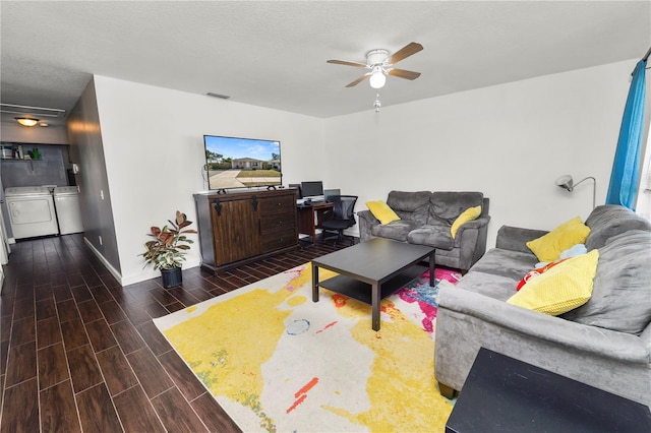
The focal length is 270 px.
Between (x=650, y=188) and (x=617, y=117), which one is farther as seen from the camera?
(x=617, y=117)

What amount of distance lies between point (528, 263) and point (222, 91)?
405 cm

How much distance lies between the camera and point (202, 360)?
1910 millimetres

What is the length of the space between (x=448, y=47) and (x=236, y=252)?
11.0 feet

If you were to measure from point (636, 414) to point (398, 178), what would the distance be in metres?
4.13

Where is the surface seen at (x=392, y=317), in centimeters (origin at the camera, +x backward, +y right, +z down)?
(-238, 59, 90)

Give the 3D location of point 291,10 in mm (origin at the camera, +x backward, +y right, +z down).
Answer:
(-1819, -232, -1400)

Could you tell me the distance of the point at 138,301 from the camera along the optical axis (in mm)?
2828

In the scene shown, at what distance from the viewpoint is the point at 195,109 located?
3.73 m

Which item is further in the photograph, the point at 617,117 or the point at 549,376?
the point at 617,117

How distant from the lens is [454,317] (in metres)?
1.42

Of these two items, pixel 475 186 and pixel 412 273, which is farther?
pixel 475 186

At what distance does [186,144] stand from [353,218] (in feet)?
9.66

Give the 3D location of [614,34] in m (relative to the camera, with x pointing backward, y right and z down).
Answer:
(-2.23, 2.41, -1.52)

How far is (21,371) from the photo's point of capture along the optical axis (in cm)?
185

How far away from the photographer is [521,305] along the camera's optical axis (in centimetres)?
133

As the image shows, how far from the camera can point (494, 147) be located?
3.69 m

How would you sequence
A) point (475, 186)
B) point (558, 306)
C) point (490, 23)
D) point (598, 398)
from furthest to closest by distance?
1. point (475, 186)
2. point (490, 23)
3. point (558, 306)
4. point (598, 398)

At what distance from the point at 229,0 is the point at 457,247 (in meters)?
3.24

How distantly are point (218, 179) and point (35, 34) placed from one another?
2043mm

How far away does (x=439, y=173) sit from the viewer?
13.9 feet

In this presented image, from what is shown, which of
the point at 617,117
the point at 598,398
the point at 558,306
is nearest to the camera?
the point at 598,398

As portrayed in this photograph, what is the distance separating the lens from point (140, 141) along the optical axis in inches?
129
